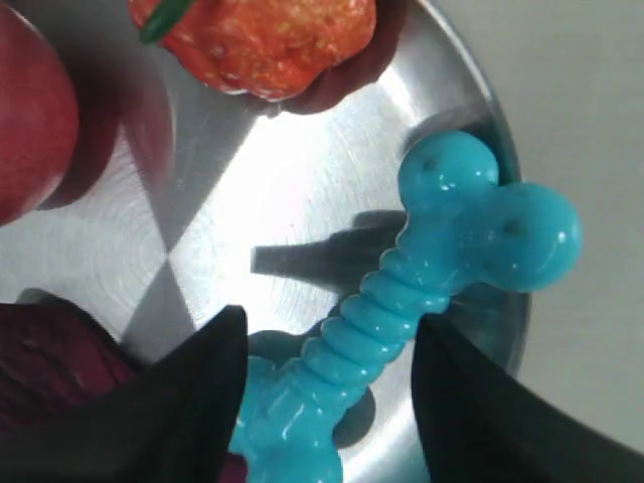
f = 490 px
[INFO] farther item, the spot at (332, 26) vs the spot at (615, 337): The spot at (615, 337).
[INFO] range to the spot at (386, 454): 18.5 centimetres.
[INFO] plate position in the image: (232, 201)
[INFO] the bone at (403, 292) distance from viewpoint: 14.8 centimetres.
